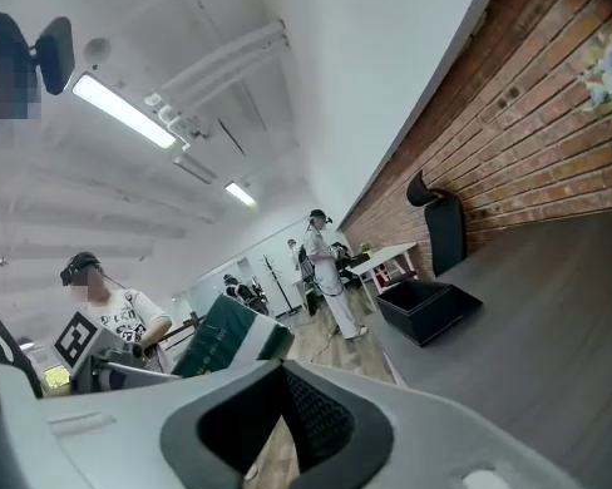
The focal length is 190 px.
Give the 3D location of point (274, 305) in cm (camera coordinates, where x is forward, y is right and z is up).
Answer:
(444.5, -77.3, -148.6)

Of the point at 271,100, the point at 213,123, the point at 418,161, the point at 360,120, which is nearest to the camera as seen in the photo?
the point at 418,161

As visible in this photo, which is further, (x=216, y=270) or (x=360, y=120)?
(x=216, y=270)

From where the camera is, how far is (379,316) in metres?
0.605

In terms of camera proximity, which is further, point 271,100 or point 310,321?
point 310,321

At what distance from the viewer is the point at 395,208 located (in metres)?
1.672

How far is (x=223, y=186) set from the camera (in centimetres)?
337.2

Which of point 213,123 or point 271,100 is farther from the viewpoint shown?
point 271,100

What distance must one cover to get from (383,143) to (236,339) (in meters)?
1.358

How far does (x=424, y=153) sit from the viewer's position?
3.276ft

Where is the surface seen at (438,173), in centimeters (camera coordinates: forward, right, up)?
(97.2, 75.3, 41.5)

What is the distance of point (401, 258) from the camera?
1.712 meters

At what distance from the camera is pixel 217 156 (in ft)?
8.008

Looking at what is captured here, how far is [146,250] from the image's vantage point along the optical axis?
13.185 feet

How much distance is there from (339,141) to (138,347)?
1.972 metres

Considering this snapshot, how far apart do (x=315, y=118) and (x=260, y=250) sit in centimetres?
324.8

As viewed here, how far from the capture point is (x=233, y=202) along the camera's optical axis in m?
4.468

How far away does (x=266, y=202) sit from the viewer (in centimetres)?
454.2

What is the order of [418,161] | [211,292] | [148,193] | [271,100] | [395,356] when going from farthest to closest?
[211,292] → [148,193] → [271,100] → [418,161] → [395,356]

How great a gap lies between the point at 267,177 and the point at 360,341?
138.99 inches

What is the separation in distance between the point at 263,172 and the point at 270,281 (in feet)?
8.114

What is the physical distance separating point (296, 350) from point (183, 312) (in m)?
3.730

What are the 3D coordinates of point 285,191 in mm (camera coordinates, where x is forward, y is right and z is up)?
(4543, -483, 1291)
